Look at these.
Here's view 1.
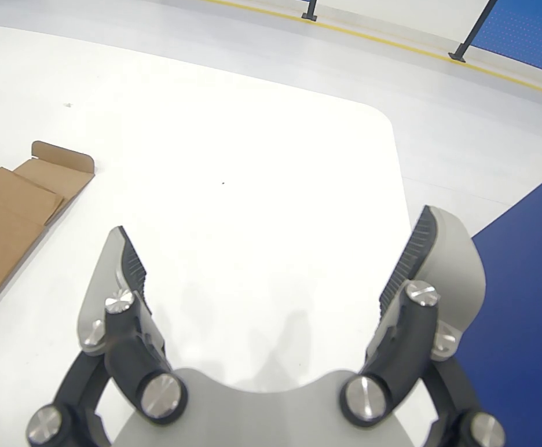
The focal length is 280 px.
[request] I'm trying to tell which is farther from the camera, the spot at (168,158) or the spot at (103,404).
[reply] the spot at (168,158)
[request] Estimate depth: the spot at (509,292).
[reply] 33.1 cm
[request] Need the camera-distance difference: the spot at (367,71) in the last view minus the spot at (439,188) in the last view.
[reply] 62.4 cm
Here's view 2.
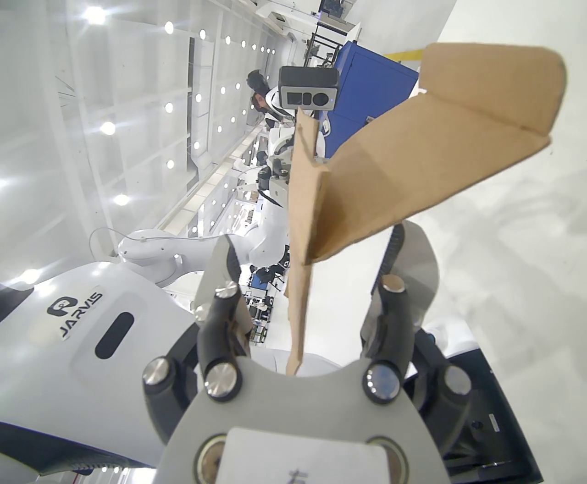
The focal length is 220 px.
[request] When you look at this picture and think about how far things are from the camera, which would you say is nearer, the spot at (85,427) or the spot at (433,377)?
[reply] the spot at (433,377)
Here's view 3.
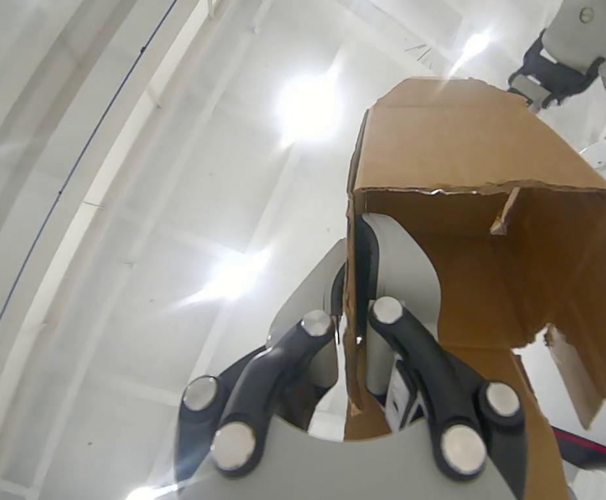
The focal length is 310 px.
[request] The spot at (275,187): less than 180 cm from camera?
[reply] no
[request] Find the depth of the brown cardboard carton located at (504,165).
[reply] 8.9 cm
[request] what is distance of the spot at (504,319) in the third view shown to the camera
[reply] 15.4 cm
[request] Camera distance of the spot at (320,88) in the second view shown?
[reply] 23.1 cm
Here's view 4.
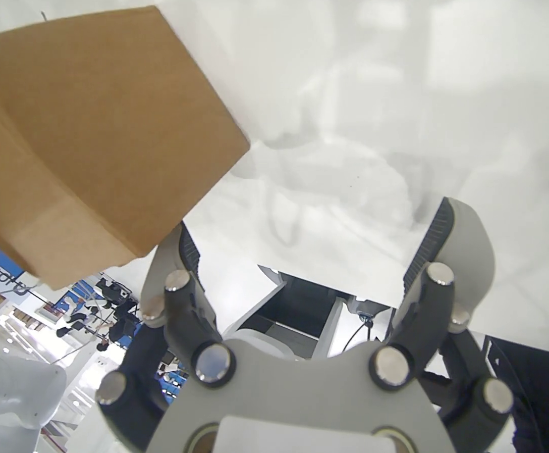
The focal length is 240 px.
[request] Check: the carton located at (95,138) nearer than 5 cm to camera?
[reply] no
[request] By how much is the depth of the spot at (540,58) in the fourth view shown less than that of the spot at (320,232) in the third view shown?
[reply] 394.6 cm
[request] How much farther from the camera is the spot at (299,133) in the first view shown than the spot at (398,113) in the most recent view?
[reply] 31.4 cm
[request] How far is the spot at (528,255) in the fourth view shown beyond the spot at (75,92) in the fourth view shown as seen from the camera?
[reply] 3.3 cm
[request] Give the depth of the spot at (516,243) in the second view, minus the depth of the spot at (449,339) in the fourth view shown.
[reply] 16.0 cm
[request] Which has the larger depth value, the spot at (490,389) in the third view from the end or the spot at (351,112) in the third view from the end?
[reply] the spot at (351,112) in the third view from the end
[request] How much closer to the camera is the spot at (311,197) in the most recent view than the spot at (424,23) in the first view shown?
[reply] 224.3 cm
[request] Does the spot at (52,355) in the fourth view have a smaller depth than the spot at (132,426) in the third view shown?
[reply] yes
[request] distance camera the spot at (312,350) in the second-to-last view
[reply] 8.5 cm
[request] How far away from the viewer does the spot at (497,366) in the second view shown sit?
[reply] 22.0 cm
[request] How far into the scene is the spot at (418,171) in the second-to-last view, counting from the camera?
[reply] 9.1 cm
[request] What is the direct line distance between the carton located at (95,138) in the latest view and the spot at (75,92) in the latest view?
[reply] 1.5 cm
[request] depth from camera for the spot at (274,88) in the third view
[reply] 391.2 cm
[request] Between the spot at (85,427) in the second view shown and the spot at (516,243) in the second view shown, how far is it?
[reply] 53.6 cm
